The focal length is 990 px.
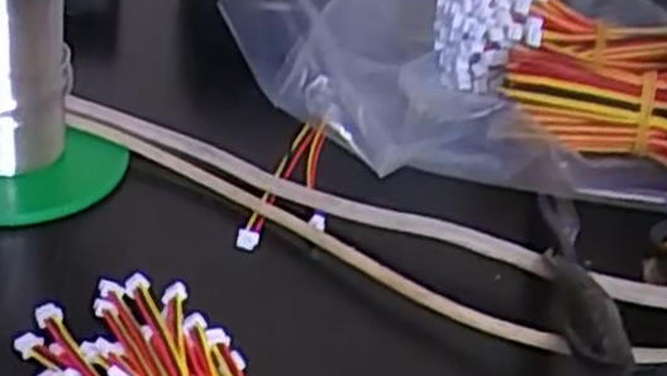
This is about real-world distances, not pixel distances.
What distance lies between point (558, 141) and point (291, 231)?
0.301ft

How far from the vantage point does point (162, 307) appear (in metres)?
0.234

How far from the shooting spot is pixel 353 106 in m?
0.300

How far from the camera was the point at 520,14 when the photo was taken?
0.320 m

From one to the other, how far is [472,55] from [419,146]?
0.039 metres

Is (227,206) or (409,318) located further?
(227,206)

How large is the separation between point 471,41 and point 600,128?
53 mm

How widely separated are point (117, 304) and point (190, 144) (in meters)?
0.072

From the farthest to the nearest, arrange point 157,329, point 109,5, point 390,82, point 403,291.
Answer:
point 109,5 > point 390,82 > point 403,291 > point 157,329

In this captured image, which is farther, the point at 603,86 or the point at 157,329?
the point at 603,86

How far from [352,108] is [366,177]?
22 millimetres

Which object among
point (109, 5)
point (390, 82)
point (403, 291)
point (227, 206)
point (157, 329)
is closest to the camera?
point (157, 329)

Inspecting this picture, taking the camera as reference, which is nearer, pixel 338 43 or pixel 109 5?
pixel 338 43

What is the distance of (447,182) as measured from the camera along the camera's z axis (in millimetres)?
297

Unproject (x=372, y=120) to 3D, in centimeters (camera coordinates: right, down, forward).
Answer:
(1.2, -2.1, 30.9)

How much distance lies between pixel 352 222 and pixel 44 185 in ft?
0.288

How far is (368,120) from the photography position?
1.002 feet

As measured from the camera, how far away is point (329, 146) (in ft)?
0.979

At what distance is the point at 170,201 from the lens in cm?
28.8

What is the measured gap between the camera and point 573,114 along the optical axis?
0.299 m

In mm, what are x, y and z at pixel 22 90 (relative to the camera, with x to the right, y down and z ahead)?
(-83, -26, 262)

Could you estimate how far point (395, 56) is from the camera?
13.52 inches

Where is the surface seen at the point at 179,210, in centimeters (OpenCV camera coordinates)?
(-4.5, 0.7, 28.6)
